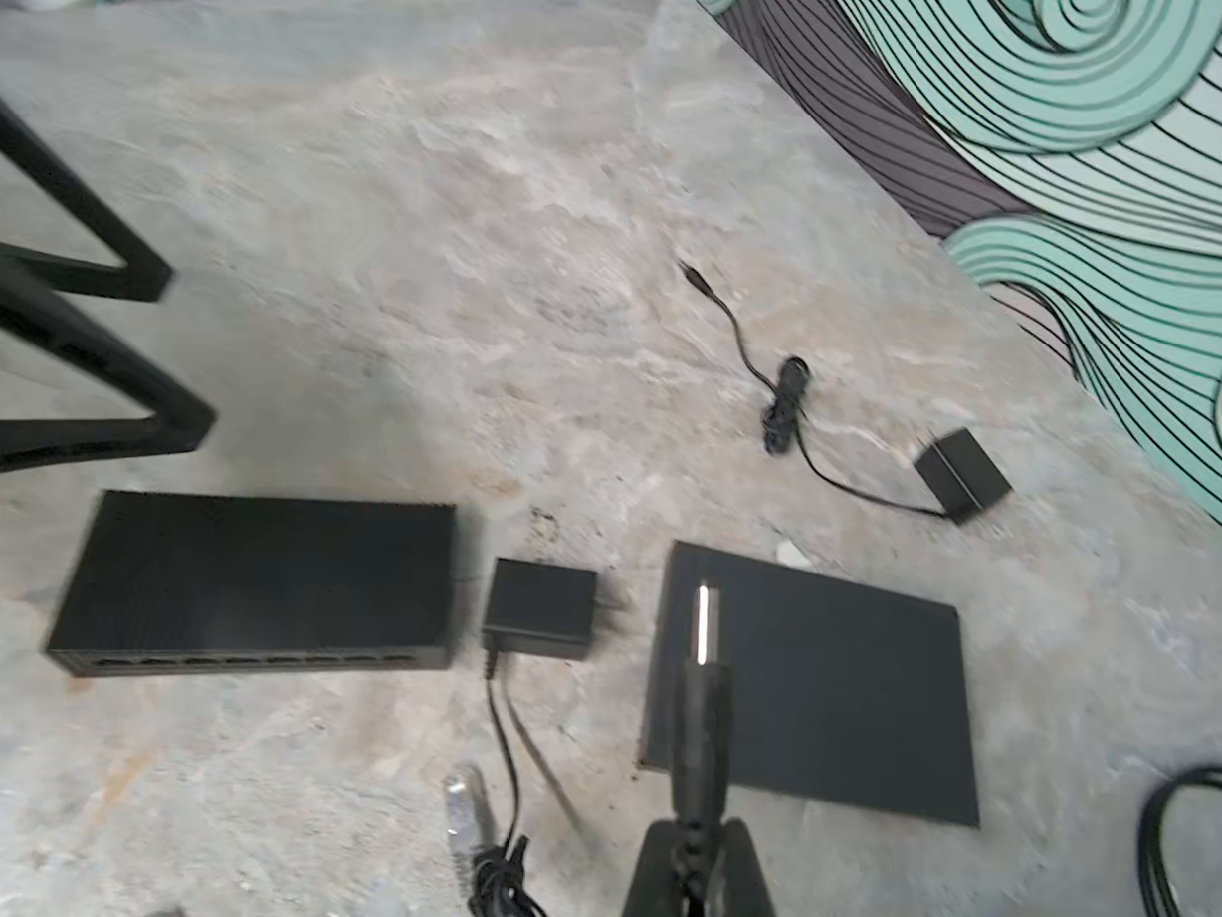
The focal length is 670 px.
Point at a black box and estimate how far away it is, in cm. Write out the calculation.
Pixel: (206, 583)
Edges: (249, 670), (251, 498)
Span in pixels = √((251 - 249)² + (670 - 498)²) = 172 px
Real span ≈ 6.9 cm
Depth = focal length · real span / span in pixels = 670 · 6.9 / 172 = 26.9 cm
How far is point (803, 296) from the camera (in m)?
0.500
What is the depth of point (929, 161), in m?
0.591
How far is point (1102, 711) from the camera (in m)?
0.386
